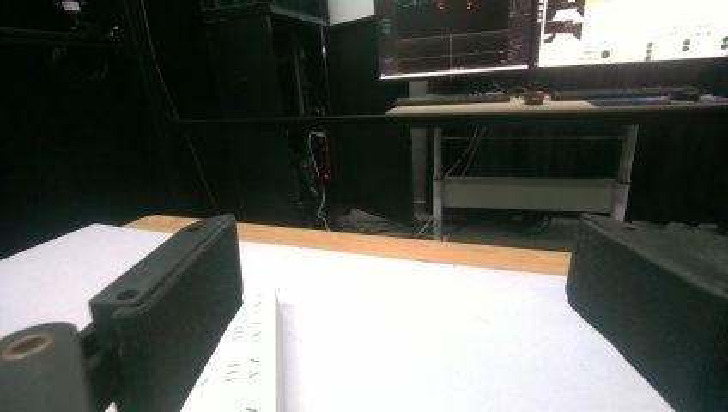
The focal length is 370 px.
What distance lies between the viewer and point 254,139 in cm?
167.3

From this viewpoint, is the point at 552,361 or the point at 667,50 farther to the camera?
the point at 667,50

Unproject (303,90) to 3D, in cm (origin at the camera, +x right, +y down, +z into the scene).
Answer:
(-33.6, -64.4, 207.5)

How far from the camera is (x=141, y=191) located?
1315 mm

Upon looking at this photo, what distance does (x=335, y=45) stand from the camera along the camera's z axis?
2154 millimetres

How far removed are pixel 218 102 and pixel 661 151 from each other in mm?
2081

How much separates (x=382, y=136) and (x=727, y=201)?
5.565 ft

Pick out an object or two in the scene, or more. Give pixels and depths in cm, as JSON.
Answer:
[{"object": "strip", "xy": [244, 361], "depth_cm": 26.0}]

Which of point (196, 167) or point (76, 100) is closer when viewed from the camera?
point (76, 100)

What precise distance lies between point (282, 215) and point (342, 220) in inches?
26.04

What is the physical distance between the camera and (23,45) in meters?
0.97

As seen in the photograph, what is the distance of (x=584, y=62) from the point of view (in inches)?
57.65

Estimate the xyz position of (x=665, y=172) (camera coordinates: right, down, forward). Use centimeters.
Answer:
(150.1, -16.5, 184.1)

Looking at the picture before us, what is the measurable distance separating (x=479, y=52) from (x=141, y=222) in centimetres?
144.2

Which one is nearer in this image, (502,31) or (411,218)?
(502,31)

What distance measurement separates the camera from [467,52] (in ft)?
5.21

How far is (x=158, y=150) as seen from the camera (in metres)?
1.33

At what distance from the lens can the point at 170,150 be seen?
138.5cm
